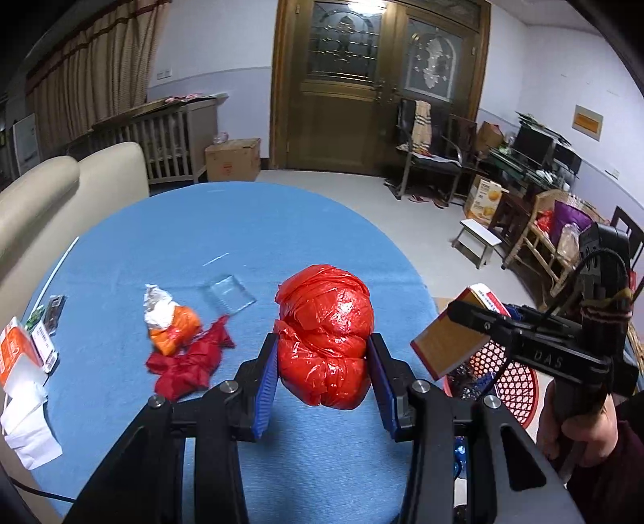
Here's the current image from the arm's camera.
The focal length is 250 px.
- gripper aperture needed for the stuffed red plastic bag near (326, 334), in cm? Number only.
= 4.3
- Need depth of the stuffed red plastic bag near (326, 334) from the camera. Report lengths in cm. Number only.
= 11.1
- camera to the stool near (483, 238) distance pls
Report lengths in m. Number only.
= 1.395
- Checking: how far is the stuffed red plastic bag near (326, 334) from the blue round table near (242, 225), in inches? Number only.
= 17.2
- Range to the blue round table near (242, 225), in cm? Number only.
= 49.1
